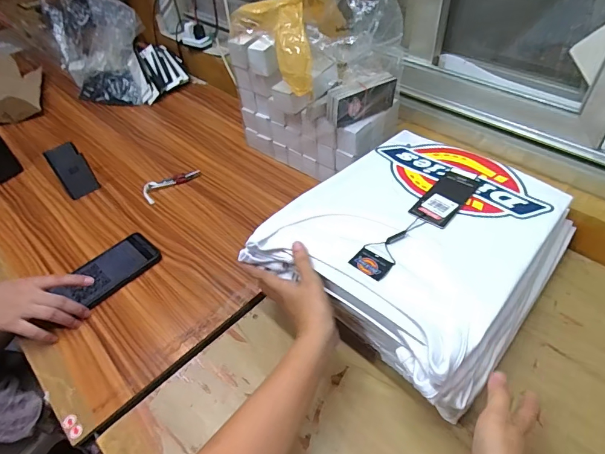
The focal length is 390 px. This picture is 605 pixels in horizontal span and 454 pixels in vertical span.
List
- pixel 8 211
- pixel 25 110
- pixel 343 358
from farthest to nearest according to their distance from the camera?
pixel 25 110, pixel 8 211, pixel 343 358

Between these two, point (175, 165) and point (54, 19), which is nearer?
point (175, 165)

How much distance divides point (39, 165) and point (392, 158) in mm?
752

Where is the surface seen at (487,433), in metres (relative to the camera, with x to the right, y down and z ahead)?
(0.143, 0.160, 0.306)

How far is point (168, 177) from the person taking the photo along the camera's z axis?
773 mm

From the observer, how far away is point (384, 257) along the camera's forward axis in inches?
17.02

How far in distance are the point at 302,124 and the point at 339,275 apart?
1.113ft

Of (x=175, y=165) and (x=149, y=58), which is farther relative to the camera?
(x=149, y=58)

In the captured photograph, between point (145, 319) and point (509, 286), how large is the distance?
0.46 m

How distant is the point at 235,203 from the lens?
0.73 m

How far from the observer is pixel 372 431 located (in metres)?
0.43

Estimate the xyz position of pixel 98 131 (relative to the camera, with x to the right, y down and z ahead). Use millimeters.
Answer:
(-473, -222, 917)

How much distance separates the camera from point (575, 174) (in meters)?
0.57

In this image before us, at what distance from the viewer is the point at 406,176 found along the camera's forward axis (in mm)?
555

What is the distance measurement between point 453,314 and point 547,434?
0.18m

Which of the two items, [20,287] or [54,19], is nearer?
[20,287]

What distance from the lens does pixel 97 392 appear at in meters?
0.49

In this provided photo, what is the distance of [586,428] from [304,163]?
546 mm

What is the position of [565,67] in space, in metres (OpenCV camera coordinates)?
(0.387, -0.235, 0.581)

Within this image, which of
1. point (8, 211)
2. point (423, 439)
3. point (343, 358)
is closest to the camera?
point (423, 439)

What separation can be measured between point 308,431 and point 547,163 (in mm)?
514

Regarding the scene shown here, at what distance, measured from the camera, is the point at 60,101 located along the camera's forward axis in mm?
1028

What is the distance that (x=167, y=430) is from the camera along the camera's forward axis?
43.4 centimetres
